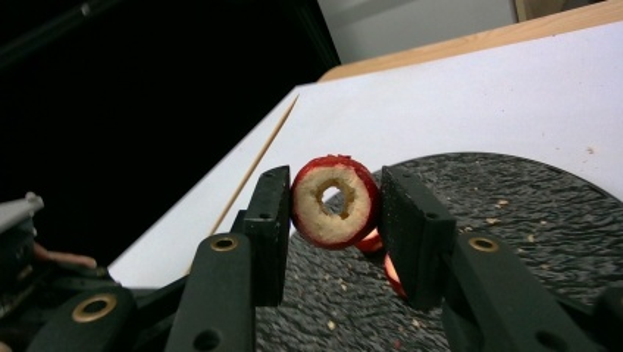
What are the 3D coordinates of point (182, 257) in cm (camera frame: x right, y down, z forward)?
(-14.7, 9.3, 36.7)

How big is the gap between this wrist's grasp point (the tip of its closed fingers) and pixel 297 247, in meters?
0.141

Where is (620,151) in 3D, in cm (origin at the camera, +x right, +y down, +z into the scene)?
(18.1, -1.5, 18.5)

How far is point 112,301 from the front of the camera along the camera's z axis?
5.7cm

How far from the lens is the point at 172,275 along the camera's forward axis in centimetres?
34.9

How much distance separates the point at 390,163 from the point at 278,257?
0.765 feet

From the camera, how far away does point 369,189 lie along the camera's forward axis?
10.2cm

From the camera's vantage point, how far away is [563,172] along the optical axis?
0.553ft

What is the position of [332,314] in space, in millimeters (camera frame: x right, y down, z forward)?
(14, 85, 194)

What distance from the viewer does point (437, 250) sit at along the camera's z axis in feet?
0.244

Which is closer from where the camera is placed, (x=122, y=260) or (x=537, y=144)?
(x=537, y=144)

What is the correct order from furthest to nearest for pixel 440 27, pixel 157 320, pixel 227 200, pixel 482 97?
1. pixel 440 27
2. pixel 227 200
3. pixel 482 97
4. pixel 157 320

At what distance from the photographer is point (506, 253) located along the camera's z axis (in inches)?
2.60

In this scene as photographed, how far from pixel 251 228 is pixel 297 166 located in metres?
0.311

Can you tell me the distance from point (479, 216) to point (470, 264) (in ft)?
0.472

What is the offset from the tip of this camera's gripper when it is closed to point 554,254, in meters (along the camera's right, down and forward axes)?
(0.107, 0.029, 0.038)

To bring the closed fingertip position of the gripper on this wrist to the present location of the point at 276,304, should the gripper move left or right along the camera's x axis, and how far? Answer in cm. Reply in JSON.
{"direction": "left", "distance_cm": 1.7}

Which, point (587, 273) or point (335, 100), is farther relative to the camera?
point (335, 100)

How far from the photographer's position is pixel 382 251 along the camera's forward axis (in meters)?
0.211

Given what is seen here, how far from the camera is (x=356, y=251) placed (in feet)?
0.726

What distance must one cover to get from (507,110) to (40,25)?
1.245 metres

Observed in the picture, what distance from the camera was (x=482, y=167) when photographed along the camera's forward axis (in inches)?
8.03

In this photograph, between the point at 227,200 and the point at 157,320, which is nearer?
the point at 157,320

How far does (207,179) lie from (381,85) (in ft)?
0.997

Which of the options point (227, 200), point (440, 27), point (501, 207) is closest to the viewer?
point (501, 207)

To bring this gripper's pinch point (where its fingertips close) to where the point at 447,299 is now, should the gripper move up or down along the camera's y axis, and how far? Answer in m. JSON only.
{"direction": "down", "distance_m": 0.020}
